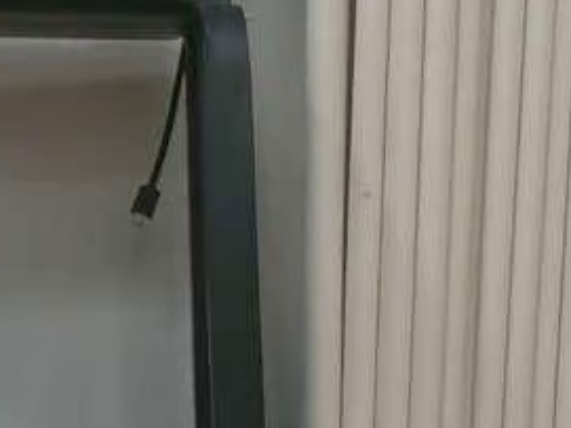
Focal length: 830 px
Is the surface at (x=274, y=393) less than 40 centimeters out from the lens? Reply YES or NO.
NO

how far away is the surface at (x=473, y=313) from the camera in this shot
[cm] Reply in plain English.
The camera is separated from the surface at (x=473, y=313) by 81.8 centimeters.

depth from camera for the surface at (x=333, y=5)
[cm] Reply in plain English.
The z-distance from the camera to the surface at (x=333, y=5) is 75.9 centimeters.

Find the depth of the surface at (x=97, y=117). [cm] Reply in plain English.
The distance from the camera to the surface at (x=97, y=117) is 87.4 centimeters.

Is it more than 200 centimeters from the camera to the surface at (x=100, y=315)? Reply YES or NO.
NO

